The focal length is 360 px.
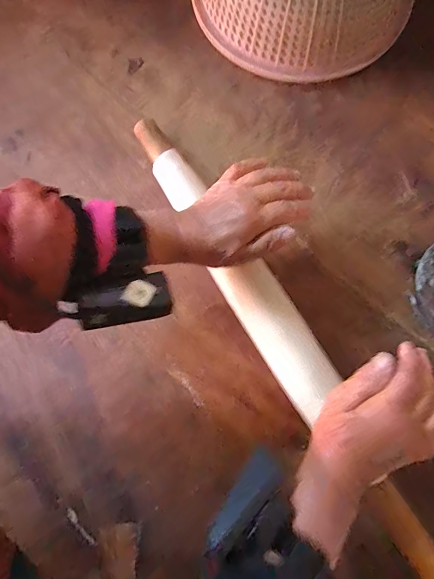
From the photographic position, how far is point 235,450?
399 millimetres

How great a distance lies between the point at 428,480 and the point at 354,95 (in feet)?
1.49

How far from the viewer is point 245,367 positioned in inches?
16.31

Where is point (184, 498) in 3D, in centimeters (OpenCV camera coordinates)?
(-3.0, 20.1, 40.4)

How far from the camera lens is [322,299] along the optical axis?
41.7 cm

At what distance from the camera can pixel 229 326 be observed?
1.374ft

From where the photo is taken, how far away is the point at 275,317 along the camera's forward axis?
1.355 ft

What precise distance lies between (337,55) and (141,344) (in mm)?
420

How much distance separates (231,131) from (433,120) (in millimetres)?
262

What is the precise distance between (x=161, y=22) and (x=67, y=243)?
397 mm

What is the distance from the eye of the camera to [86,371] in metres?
0.42

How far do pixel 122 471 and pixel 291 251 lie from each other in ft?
0.96

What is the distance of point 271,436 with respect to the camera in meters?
0.39

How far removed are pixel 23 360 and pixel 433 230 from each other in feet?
1.60

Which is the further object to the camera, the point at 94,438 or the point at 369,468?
the point at 94,438

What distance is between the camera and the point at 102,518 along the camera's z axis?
0.42m

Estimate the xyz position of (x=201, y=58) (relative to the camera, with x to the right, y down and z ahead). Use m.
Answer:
(-0.019, -0.309, 0.441)

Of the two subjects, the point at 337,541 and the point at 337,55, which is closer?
the point at 337,541

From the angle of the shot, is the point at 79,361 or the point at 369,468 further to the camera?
the point at 79,361

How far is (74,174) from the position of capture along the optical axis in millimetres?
445

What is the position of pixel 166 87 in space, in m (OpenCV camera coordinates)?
(-0.065, -0.268, 0.445)
